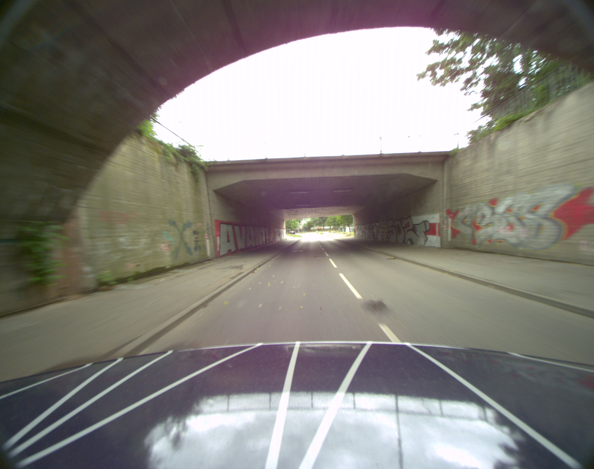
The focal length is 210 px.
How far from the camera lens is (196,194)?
11942mm

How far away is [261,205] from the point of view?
2160 cm

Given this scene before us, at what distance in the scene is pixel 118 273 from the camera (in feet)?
22.1

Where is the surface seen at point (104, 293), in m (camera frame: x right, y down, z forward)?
(-5.54, 1.68, 6.15)

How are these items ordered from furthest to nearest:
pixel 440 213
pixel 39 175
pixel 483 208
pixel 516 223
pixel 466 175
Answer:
pixel 440 213
pixel 466 175
pixel 483 208
pixel 516 223
pixel 39 175

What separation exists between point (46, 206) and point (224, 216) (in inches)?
414

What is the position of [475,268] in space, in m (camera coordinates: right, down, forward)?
(6.55, 1.23, 7.73)

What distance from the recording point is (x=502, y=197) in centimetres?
904

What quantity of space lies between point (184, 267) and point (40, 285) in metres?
5.46

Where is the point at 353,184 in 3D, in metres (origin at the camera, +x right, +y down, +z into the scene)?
(4.01, -3.51, 15.02)

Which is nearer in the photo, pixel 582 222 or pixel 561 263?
pixel 582 222

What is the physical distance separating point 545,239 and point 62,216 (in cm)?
1425

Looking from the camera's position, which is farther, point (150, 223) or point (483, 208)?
point (483, 208)

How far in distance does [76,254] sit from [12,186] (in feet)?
7.17

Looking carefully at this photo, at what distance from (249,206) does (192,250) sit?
33.9 ft

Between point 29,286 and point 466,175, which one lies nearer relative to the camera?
point 29,286

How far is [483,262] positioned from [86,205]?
1375 cm

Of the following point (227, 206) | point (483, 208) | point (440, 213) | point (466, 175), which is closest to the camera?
point (483, 208)

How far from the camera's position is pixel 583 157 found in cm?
633

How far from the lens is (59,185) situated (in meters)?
4.44

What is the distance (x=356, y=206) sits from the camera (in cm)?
2772

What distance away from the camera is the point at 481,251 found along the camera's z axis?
1019cm

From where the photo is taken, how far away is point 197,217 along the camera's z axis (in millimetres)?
11758
